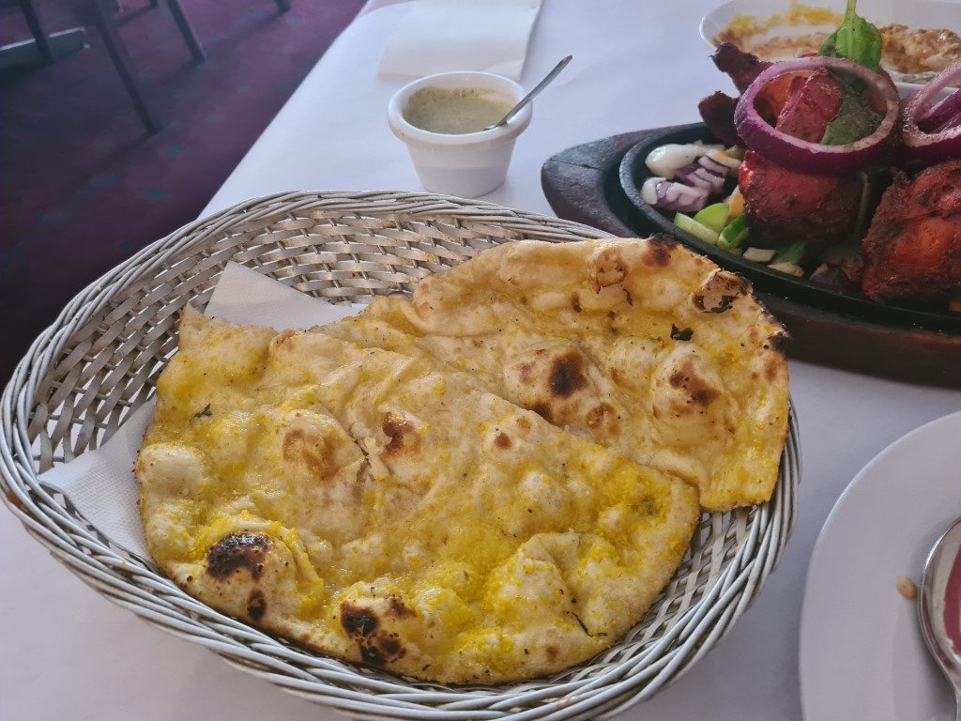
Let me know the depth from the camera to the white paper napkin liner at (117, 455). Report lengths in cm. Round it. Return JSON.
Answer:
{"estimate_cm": 42}
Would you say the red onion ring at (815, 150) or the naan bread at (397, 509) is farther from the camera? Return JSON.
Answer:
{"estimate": "red onion ring"}
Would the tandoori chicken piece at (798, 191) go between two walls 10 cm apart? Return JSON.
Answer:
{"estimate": true}
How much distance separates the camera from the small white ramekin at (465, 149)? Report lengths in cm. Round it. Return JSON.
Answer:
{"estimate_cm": 55}
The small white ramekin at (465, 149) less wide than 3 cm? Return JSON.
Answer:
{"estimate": false}
